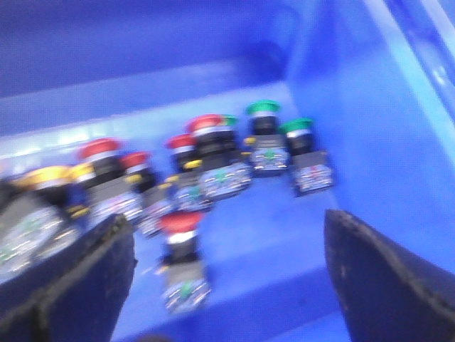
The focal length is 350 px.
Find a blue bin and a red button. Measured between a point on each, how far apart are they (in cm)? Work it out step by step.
Blue bin: at (92, 69), depth: about 35.9 cm
Red button: at (175, 222), depth: about 29.0 cm
Difference across the image: about 17.2 cm
Depth difference = 35.9 - 29.0 = 6.9 cm
Total distance = sqrt(difference across the image^2 + depth difference^2) = sqrt(17.2^2 + 6.9^2) = 18.5 cm
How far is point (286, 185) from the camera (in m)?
0.374
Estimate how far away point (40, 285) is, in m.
0.068
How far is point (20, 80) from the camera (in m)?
0.342
